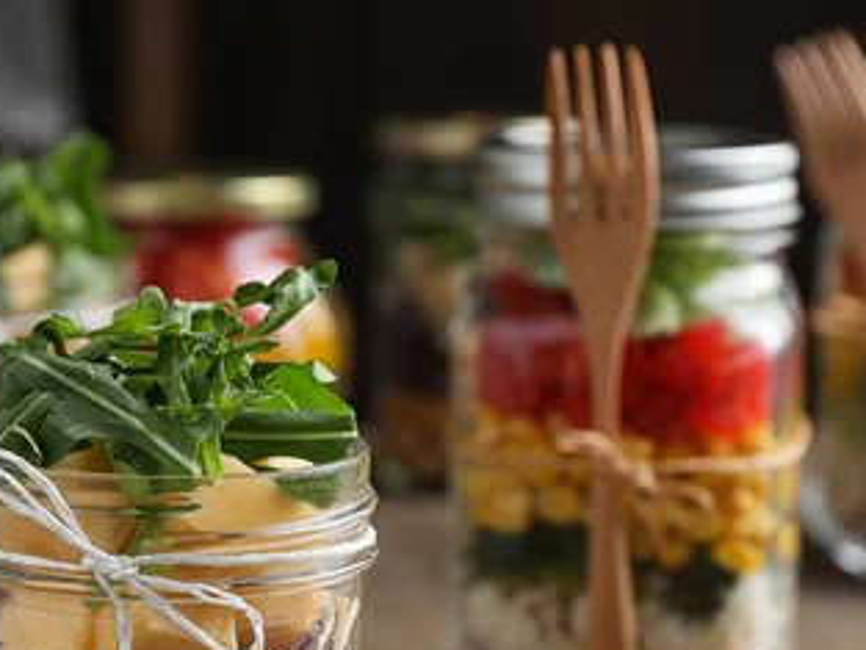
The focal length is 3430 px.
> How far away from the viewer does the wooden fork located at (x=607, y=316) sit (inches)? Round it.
approximately 33 in
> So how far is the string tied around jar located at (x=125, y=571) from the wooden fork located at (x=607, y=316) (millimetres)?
approximately 206 mm
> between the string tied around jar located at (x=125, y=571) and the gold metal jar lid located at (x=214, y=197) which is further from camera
the gold metal jar lid
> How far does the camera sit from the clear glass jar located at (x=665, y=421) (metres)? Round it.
approximately 0.85 m
